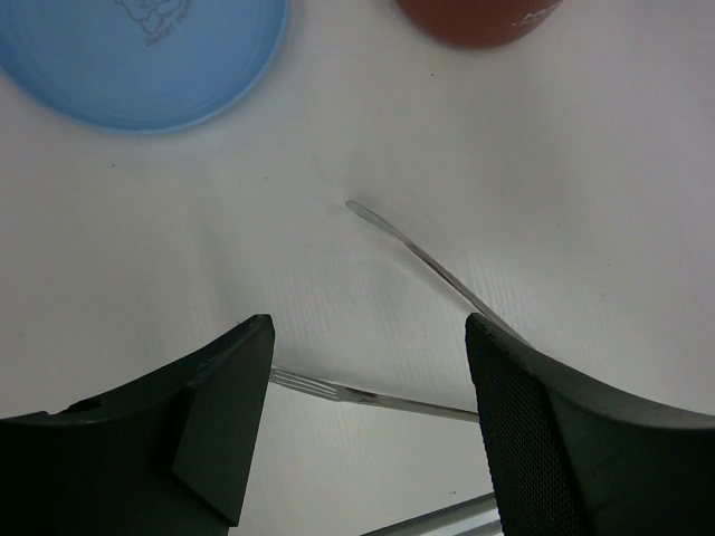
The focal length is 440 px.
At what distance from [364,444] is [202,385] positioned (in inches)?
9.95

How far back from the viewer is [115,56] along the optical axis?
0.968 feet

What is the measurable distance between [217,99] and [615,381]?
368mm

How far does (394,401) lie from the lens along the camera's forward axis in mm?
319

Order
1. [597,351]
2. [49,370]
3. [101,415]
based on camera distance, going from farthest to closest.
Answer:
[597,351]
[49,370]
[101,415]

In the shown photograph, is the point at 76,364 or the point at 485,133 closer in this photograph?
the point at 76,364

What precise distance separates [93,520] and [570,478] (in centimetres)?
7.3

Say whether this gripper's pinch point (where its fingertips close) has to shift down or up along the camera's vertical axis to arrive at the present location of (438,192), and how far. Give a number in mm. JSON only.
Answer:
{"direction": "up", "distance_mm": 76}

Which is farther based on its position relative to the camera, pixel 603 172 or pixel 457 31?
pixel 603 172

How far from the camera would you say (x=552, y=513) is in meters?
0.078

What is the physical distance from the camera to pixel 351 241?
1.046 feet

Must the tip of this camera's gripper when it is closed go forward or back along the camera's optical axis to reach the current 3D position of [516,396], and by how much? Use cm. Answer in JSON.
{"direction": "back", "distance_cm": 5.3}

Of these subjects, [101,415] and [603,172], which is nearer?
[101,415]

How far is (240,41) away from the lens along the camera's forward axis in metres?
0.305

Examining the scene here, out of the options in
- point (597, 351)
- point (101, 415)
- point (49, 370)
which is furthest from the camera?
point (597, 351)

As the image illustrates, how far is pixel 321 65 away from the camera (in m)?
0.318

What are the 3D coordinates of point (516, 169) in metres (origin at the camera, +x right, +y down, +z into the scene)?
(0.119, -0.077, 0.337)

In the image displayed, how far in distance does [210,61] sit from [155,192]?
99 millimetres

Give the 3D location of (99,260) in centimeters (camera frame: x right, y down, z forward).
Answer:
(-18.0, -0.5, 29.6)

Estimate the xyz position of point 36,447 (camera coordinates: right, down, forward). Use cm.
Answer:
(-3.6, 2.0, 4.8)

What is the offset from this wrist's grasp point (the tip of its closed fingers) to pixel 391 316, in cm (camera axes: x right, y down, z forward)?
(2.0, 1.6, 17.3)

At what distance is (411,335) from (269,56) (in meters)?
0.222

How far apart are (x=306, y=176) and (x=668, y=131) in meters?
0.298

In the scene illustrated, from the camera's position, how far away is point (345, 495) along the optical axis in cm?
31.6

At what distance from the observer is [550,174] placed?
0.340 meters

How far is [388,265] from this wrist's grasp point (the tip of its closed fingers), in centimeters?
17.5

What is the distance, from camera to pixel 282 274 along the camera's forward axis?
1.024 ft
